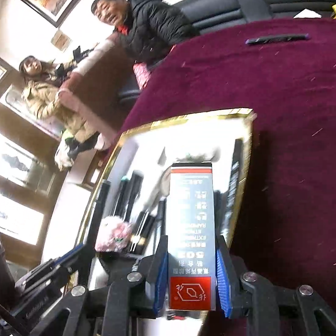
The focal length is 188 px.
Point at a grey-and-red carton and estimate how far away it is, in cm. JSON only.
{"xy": [190, 220], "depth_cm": 10.8}
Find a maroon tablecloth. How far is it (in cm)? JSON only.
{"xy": [321, 146], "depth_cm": 16.9}
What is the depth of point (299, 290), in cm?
6.5
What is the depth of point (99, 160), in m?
1.154
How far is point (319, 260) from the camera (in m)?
0.134
